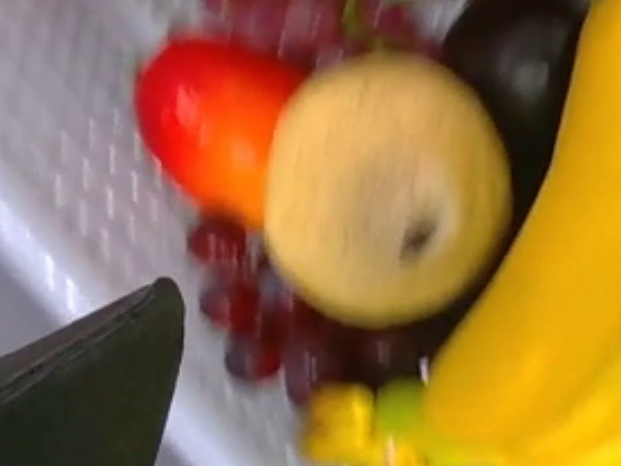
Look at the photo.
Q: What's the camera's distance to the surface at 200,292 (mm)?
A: 304 mm.
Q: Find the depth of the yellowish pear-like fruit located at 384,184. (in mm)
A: 223 mm.
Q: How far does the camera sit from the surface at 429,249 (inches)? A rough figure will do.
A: 9 in.
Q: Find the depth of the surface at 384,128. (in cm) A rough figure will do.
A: 23 cm.
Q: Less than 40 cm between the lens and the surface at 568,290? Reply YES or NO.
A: YES.
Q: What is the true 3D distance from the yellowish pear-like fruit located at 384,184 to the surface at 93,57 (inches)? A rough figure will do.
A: 6 in.
